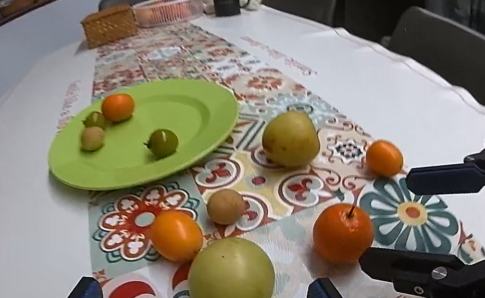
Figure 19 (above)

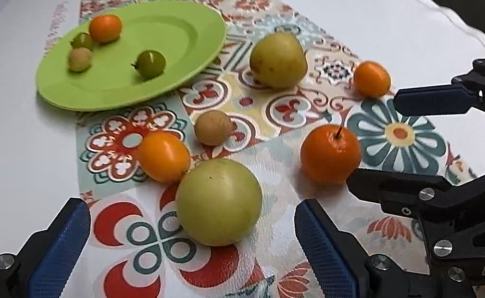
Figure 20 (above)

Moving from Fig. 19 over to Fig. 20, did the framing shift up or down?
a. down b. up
a. down
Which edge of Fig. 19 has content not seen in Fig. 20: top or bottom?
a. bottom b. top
b. top
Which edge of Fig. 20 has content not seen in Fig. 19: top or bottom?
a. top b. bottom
b. bottom
